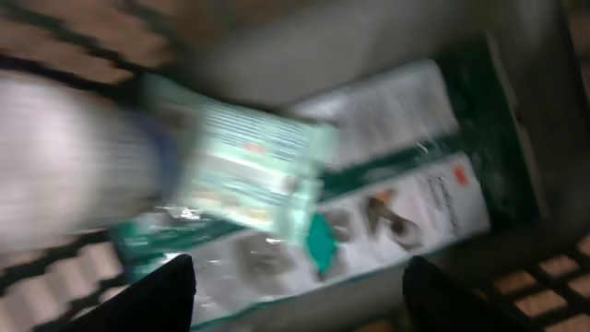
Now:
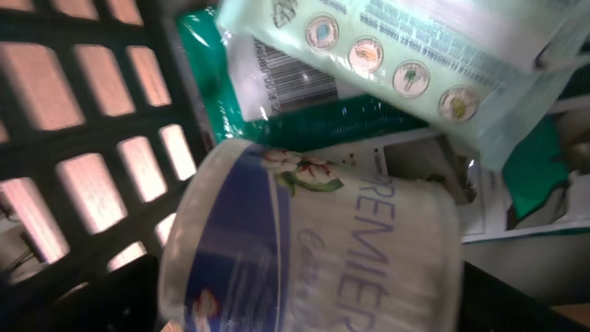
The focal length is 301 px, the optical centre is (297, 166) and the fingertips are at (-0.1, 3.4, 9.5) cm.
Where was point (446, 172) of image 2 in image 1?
[272, 252]
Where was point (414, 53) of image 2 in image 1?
[231, 192]
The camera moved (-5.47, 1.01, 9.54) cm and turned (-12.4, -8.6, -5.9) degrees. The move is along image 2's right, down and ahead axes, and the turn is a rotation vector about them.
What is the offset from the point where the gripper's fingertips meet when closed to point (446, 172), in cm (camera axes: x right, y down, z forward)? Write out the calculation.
Match in image 1: (272, 252)
Lens distortion: small
Corrected for the turn = (272, 252) rotated by (12.4, 8.6, 5.9) degrees = (312, 184)
Disparity in x = 312 − 446 = -134 px
Pixels from centre = 312 − 297 = 15 px
Depth = (focal length × move right − pixels from centre × move ahead) ÷ disparity = (301 × (-5.47) − 15 × 9.54) ÷ (-134) = (-1646.47 − 143.1) ÷ (-134) = -1789.57 ÷ (-134) = 13.4 cm
Right of the camera = (x − centre x) × depth ÷ focal length = (446 − 297) × 13.4 ÷ 301 = 6.6 cm
Down from the camera = (y − centre y) × depth ÷ focal length = (172 − 166) × 13.4 ÷ 301 = 0.3 cm
From the fingertips = (right, down, depth) − fingertips = (6.6, 0.3, 13.4) − (-0.1, 3.4, 9.5) = (6.7, -3.1, 3.9) cm
Between the fingers? no
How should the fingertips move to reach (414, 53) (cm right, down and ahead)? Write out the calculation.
Match in image 1: (231, 192)
Lens distortion: small
Corrected for the turn = (231, 192) rotated by (12.4, 8.6, 5.9) degrees = (278, 122)
Disparity in x = 278 − 414 = -136 px
Pixels from centre = 278 − 297 = -19 px
Depth = (focal length × move right − pixels from centre × move ahead) ÷ disparity = (301 × (-5.47) − (-19) × 9.54) ÷ (-136) = (-1646.47 − (-181.26)) ÷ (-136) = -1465.21 ÷ (-136) = 10.8 cm
Right of the camera = (x − centre x) × depth ÷ focal length = (414 − 297) × 10.8 ÷ 301 = 4.2 cm
Down from the camera = (y − centre y) × depth ÷ focal length = (53 − 166) × 10.8 ÷ 301 = -4.1 cm
From the fingertips = (right, down, depth) − fingertips = (4.2, -4.1, 10.8) − (-0.1, 3.4, 9.5) = (4.3, -7.5, 1.3) cm
Between the fingers? no
